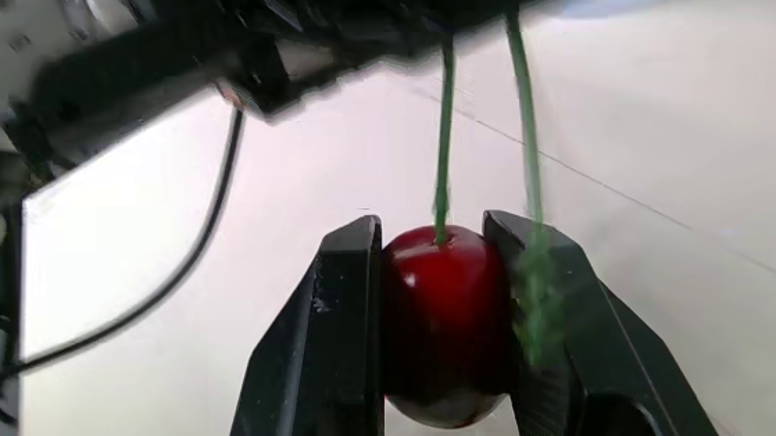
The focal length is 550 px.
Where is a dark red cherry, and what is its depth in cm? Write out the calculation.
Pixel: (444, 320)
Edge pixels: (449, 225), (449, 428)
Apparent size = 428 - 225 = 203 px
Actual size ~ 3.0 cm
Depth = focal length * actual size / apparent size = 550 * 3.0 / 203 = 8.1 cm
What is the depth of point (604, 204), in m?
0.315
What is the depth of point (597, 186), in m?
0.326
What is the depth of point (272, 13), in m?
0.096
